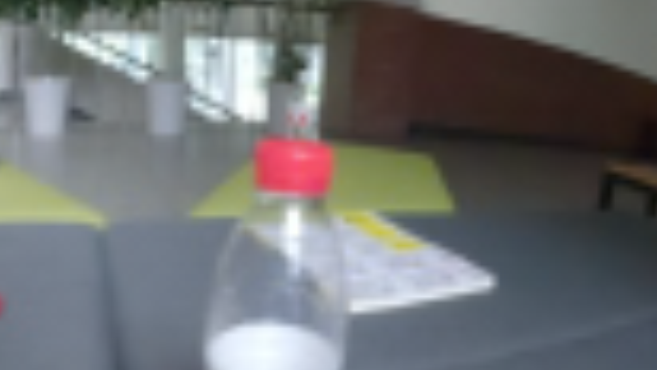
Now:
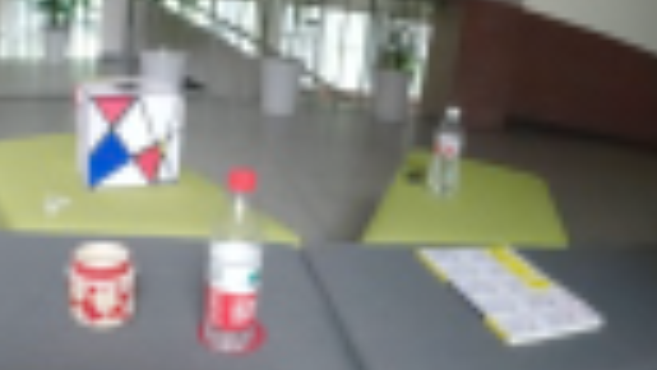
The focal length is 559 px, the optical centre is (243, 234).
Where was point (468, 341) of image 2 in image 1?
hidden
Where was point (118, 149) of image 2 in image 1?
out of view
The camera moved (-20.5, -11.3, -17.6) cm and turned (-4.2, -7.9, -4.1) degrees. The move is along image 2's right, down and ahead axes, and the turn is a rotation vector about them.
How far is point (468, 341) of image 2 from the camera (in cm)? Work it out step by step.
Match in image 1: hidden, so can't triangulate
Depth ≈ 77.0 cm
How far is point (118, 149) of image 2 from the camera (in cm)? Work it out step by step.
Match in image 1: out of view, so can't triangulate
Depth ≈ 117.9 cm
